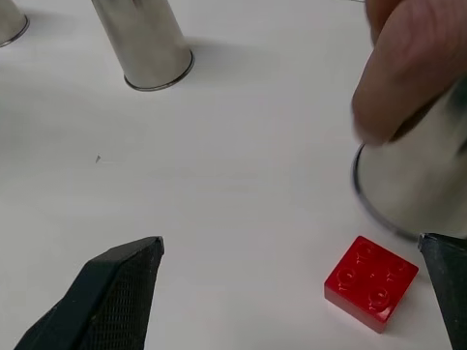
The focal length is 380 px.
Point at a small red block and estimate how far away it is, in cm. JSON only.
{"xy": [371, 282], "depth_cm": 17.5}
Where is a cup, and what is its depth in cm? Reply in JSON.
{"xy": [441, 180], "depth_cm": 14.8}
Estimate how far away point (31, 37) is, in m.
0.36
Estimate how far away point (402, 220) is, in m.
0.18
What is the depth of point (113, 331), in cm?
6.8
